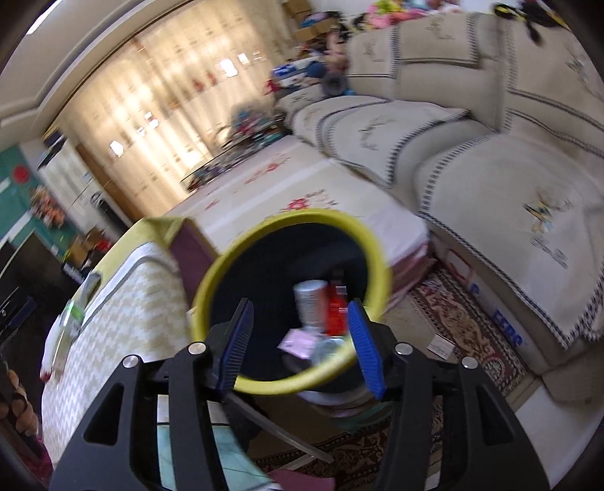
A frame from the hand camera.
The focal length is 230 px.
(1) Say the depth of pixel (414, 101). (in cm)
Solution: 105.3 centimeters
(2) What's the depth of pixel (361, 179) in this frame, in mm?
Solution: 1160 millimeters
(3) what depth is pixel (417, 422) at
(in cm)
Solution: 4.1 centimeters
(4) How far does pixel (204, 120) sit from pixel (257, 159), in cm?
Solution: 101.2 centimeters
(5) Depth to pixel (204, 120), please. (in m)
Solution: 2.288 meters
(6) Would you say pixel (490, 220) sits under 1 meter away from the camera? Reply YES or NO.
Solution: YES
